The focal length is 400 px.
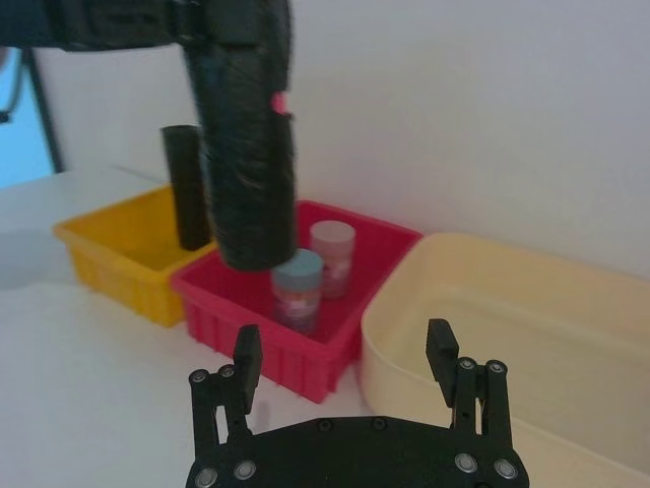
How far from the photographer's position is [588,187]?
42.1cm

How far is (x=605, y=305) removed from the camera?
1.401 ft

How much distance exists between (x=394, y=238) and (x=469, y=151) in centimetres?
13.4

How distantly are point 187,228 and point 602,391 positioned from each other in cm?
48.4

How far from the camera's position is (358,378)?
0.364 metres

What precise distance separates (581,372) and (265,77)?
408 mm

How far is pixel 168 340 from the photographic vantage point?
1.284ft

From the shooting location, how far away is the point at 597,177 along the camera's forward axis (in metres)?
0.413

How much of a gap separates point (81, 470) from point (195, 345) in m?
0.130

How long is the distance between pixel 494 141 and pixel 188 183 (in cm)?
35.5

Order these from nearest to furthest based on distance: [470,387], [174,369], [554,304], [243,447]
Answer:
[243,447] < [470,387] < [174,369] < [554,304]

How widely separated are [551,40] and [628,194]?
0.574ft

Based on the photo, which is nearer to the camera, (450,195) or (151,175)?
(450,195)

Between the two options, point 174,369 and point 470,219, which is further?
point 470,219

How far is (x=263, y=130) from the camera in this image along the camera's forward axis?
0.599ft

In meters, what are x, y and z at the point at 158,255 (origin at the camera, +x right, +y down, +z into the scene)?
(-0.223, 0.015, 0.529)

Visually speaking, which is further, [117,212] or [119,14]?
[117,212]

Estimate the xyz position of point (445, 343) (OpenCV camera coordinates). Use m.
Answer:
(0.046, 0.038, 0.155)

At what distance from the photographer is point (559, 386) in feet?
1.240

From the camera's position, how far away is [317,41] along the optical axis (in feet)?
1.615

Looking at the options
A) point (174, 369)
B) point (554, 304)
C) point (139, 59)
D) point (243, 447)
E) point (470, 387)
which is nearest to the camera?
point (243, 447)

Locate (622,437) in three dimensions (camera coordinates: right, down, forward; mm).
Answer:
(253, 166, 339)

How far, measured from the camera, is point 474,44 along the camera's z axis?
1.369 ft
